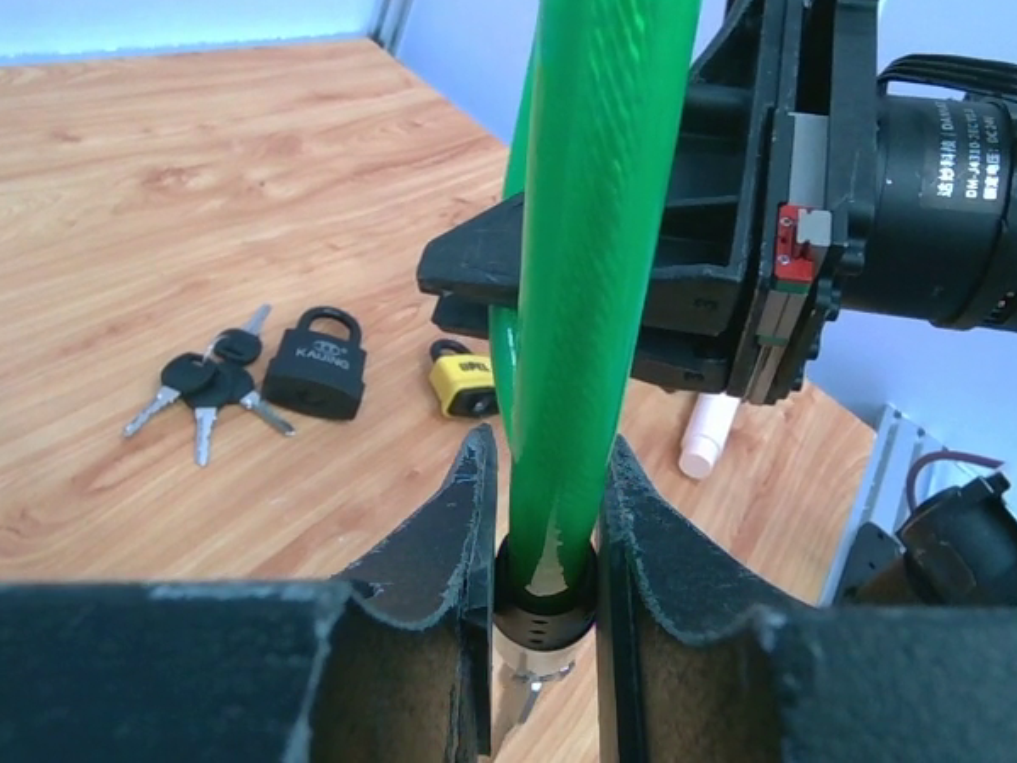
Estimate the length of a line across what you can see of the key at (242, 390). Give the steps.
Physical size ≈ 4.8 cm
Endpoints: (223, 366), (274, 429)
Size in the image = sqrt((274 - 223)^2 + (429 - 366)^2) = 81 px
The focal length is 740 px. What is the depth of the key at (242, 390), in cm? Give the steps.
Depth = focal length * physical size / size in the image = 740 * 4.8 / 81 = 43.9 cm
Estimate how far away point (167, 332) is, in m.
0.440
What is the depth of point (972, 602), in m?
0.431
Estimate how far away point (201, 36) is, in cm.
69.5
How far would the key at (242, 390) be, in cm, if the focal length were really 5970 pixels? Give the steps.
Depth = focal length * physical size / size in the image = 5970 * 4.8 / 81 = 353.8 cm
